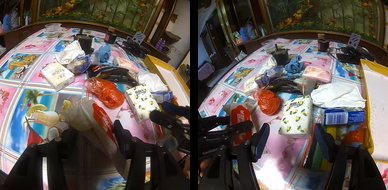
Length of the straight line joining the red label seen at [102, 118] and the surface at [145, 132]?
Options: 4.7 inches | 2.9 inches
4.7 inches

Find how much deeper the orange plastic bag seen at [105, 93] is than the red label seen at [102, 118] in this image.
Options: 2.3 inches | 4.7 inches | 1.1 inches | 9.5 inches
2.3 inches

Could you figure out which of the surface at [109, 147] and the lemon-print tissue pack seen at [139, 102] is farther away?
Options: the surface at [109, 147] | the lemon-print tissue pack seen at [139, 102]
the lemon-print tissue pack seen at [139, 102]

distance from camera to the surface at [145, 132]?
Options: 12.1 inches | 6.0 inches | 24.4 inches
6.0 inches

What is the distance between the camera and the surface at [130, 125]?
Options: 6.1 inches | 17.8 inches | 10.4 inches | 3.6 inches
6.1 inches

